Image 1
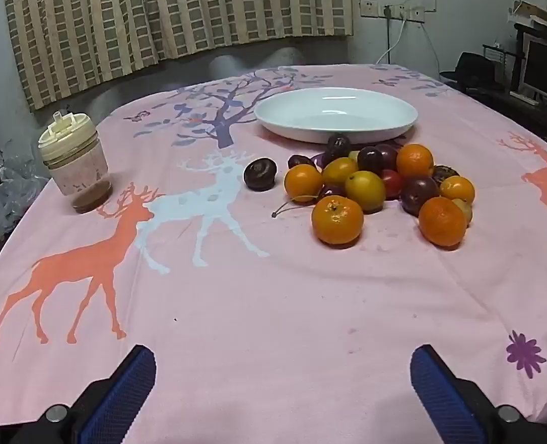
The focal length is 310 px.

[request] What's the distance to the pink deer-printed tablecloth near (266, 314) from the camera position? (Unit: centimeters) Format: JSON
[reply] {"value_cm": 20.2}
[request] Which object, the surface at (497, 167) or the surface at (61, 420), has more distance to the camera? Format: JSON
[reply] {"value": "surface at (497, 167)"}
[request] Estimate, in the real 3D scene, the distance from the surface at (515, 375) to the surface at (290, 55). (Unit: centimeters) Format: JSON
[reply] {"value_cm": 135.6}
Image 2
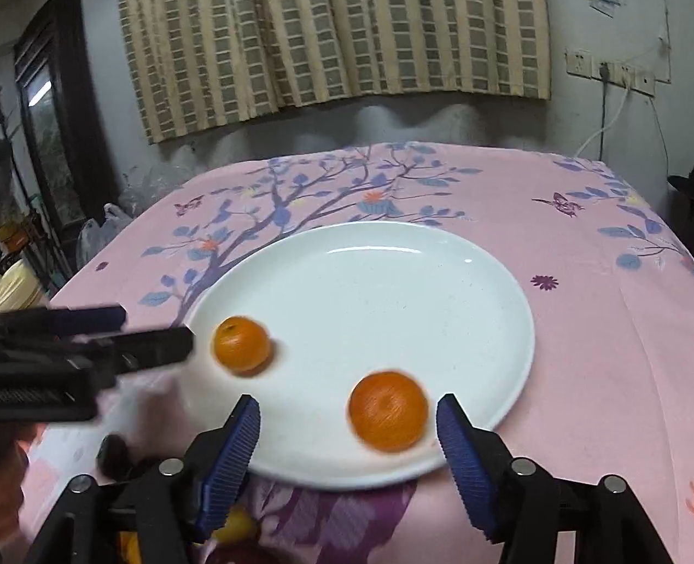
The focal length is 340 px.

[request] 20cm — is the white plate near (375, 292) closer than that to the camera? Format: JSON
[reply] {"value": false}
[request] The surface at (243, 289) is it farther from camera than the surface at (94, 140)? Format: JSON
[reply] {"value": false}
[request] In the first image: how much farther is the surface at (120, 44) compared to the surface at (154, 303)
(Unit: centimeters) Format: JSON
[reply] {"value_cm": 70.3}
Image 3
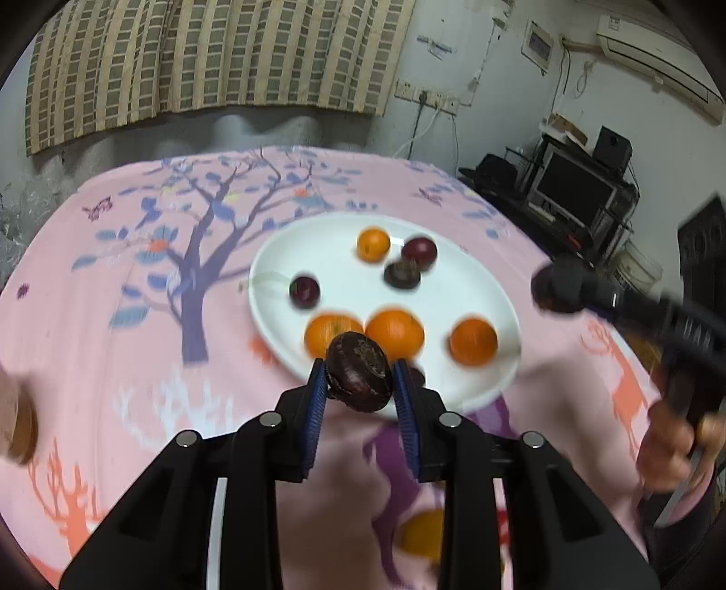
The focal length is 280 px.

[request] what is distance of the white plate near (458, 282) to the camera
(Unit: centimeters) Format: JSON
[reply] {"value_cm": 31.2}
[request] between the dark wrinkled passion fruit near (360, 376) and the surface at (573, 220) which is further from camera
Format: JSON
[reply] {"value": "surface at (573, 220)"}
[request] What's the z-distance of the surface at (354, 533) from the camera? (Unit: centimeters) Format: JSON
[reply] {"value_cm": 12.2}
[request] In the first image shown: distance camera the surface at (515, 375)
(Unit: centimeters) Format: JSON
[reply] {"value_cm": 12.2}
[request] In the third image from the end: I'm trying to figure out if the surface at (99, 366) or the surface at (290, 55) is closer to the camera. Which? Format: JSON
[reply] {"value": "surface at (99, 366)"}
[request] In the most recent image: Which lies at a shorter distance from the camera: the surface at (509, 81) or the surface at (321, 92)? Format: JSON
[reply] {"value": "surface at (321, 92)"}
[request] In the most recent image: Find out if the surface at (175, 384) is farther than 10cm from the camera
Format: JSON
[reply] {"value": true}
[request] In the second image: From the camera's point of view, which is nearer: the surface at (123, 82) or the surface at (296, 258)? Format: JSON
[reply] {"value": "surface at (296, 258)"}
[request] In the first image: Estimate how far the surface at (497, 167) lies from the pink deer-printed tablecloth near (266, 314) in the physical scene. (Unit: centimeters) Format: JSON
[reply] {"value_cm": 36.0}
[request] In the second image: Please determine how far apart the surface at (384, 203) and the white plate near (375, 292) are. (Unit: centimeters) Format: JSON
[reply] {"value_cm": 17.8}
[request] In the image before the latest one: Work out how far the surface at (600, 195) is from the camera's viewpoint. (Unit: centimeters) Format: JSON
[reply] {"value_cm": 38.5}
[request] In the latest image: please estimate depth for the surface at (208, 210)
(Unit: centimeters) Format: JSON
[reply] {"value_cm": 32.7}
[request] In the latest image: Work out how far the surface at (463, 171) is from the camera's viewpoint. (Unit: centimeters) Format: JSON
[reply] {"value_cm": 115.6}
